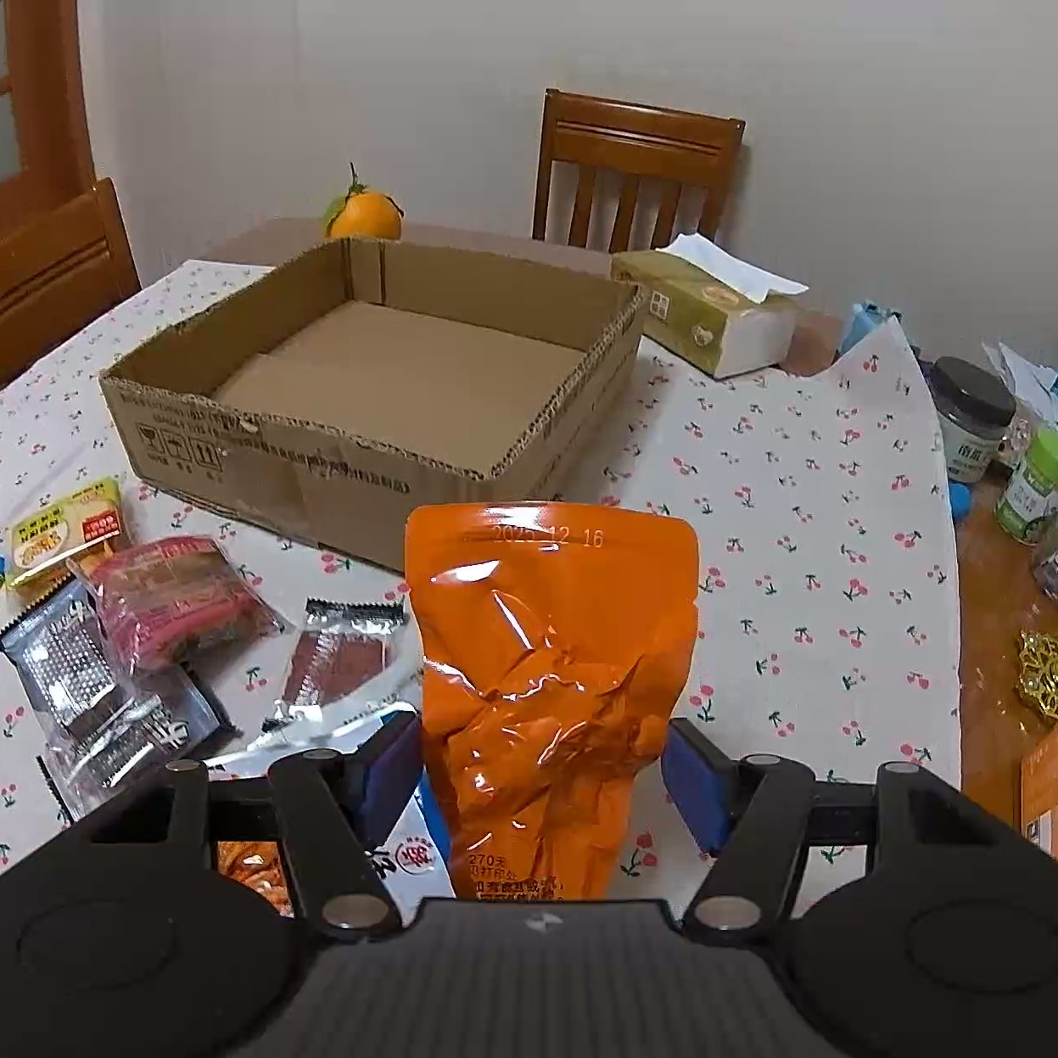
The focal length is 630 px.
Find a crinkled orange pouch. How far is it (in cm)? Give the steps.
Position in the image: (557, 618)
Edges: (423, 701), (675, 701)
Apparent span = 675 - 423 = 252 px
Actual span ~ 5.5 cm
Distance from the camera = focal length * actual span / apparent span = 630 * 5.5 / 252 = 13.8 cm
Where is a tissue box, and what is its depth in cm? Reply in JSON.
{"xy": [699, 316], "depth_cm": 43.4}
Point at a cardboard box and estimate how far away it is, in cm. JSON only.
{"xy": [374, 381], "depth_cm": 39.8}
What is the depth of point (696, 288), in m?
0.433
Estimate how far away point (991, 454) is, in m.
0.369
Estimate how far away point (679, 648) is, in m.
0.135
